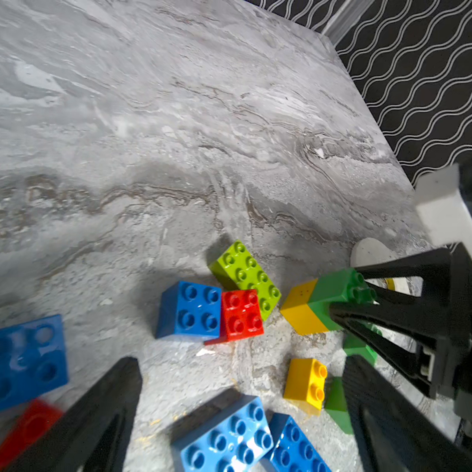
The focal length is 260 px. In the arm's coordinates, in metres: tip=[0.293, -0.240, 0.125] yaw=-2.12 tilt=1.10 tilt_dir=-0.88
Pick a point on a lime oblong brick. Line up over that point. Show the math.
Lime oblong brick: at (247, 277)
Going straight down, the gripper lands at: (154, 382)
Offset right in the picture ≈ 0.061 m
Offset up in the picture ≈ 0.073 m
Picture right, in the arm's axes = (cos(yaw), sin(yaw)) = (cos(-2.12), sin(-2.12)) = (-0.522, -0.853)
Picture up, in the arm's axes = (-sin(yaw), cos(yaw)) = (0.853, -0.522)
Move = offset right · picture right + offset up · picture up = 0.061 · (-0.522, -0.853) + 0.073 · (0.853, -0.522) = (0.030, -0.090) m
Target = tip + move = (0.293, -0.240) + (0.030, -0.090) = (0.323, -0.330) m
Length of the move = √(0.030² + (-0.090)²) = 0.095 m
Lined up before the move (within 0.02 m)? 0.095 ≥ 0.02, so no
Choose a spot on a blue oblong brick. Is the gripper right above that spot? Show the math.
Blue oblong brick: at (224, 437)
Going straight down, the gripper lands at: (154, 382)
Offset right in the picture ≈ 0.044 m
Offset up in the picture ≈ -0.029 m
Picture right, in the arm's axes = (cos(yaw), sin(yaw)) = (cos(-2.12), sin(-2.12)) = (-0.522, -0.853)
Picture up, in the arm's axes = (-sin(yaw), cos(yaw)) = (0.853, -0.522)
Move = offset right · picture right + offset up · picture up = 0.044 · (-0.522, -0.853) + (-0.029) · (0.853, -0.522) = (-0.048, -0.022) m
Target = tip + move = (0.293, -0.240) + (-0.048, -0.022) = (0.245, -0.262) m
Length of the move = √((-0.048)² + (-0.022)²) = 0.053 m
Lined up (within 0.02 m)? 0.053 ≥ 0.02, so no
